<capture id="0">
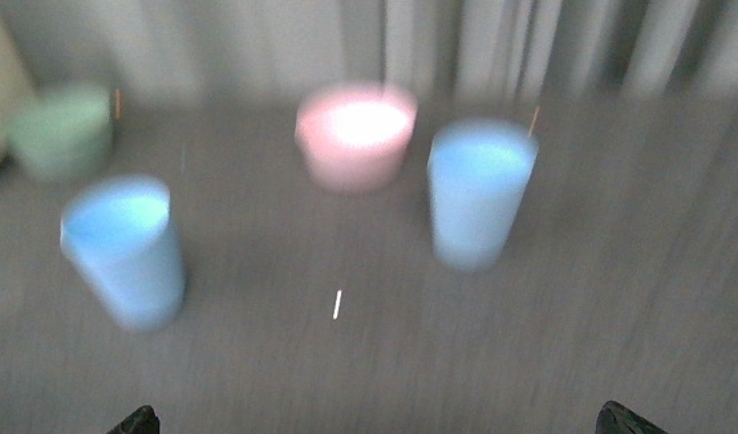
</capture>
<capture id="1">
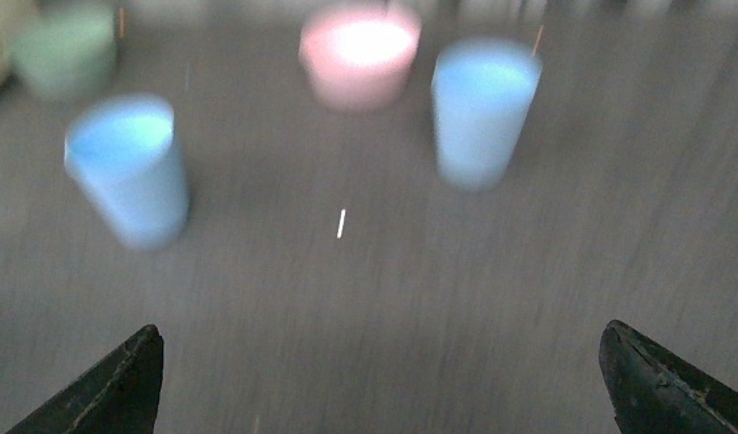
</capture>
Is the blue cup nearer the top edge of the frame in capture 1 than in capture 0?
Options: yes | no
yes
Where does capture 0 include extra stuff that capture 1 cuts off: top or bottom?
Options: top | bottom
top
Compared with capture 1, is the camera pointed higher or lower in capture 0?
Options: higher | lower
higher
